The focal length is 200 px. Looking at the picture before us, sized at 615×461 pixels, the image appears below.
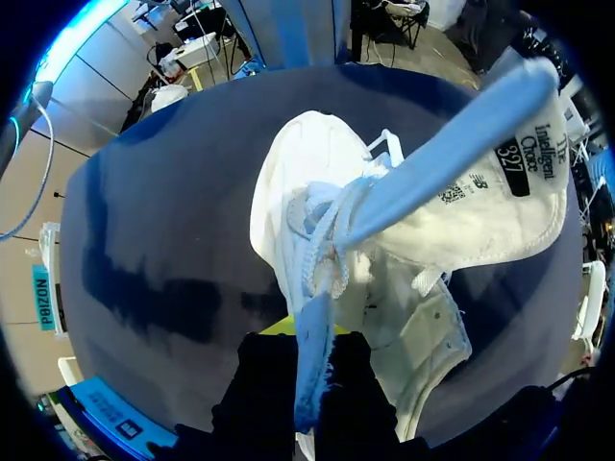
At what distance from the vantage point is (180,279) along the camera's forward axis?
21.0 cm

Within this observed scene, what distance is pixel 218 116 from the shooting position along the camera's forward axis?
231 mm

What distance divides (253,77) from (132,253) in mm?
327

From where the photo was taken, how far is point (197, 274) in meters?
0.208

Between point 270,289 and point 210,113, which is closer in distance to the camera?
point 270,289

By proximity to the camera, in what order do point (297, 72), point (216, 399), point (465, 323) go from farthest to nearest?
point (297, 72), point (216, 399), point (465, 323)

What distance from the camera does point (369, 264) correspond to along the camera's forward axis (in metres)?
0.164

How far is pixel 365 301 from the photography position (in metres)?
0.163

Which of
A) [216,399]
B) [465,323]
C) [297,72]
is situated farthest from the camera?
[297,72]

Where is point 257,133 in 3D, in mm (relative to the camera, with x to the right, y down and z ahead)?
(-59, -122, 219)

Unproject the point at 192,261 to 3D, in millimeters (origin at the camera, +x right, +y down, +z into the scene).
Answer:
(-132, 31, 210)

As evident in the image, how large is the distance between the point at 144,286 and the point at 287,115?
0.996 ft

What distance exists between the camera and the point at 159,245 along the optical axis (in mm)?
220

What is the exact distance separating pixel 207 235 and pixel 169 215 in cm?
7.2

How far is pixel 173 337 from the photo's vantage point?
0.668 feet

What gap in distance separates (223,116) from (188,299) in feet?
0.797

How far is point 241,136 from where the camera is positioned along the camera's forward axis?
22.1 cm

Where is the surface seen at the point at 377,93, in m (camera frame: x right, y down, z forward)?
(0.094, -0.186, 0.207)

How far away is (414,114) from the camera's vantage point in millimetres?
199

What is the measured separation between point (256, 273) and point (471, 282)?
242 millimetres

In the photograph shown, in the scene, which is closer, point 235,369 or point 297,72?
point 235,369

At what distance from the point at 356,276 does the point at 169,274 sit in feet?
0.725
